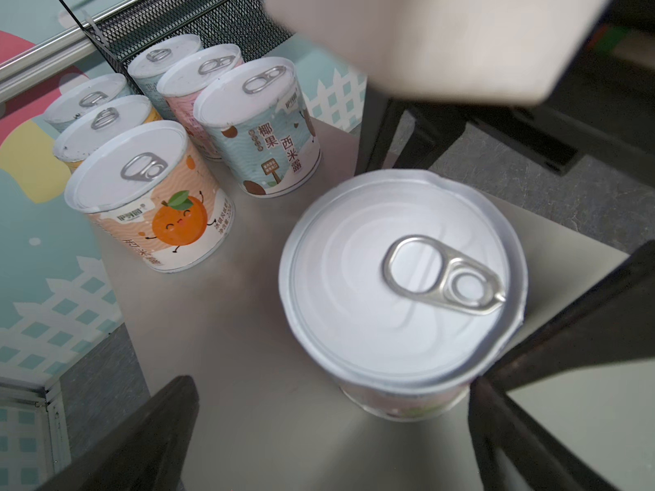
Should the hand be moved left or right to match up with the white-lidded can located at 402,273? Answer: right
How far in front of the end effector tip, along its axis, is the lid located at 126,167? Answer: 0.104 m
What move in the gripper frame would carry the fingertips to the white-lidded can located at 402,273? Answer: 0.023 m right / 0.040 m up / 0.009 m forward
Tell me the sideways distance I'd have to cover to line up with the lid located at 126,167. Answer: 0.120 m left
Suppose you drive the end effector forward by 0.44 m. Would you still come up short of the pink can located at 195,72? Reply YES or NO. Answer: NO
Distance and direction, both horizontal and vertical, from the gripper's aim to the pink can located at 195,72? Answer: 0.111 m left / 0.100 m up
